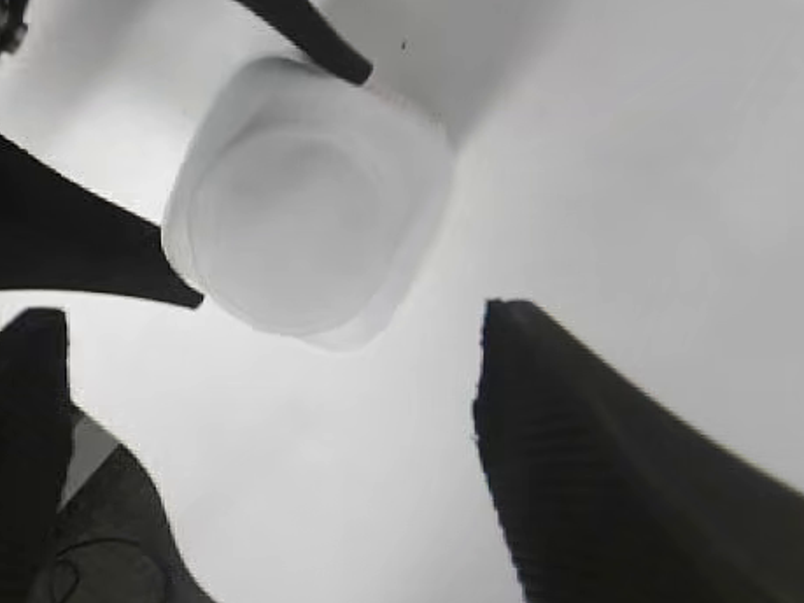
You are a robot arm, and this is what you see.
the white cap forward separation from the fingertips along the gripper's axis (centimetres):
4.6
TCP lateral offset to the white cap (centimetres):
right by 0.7
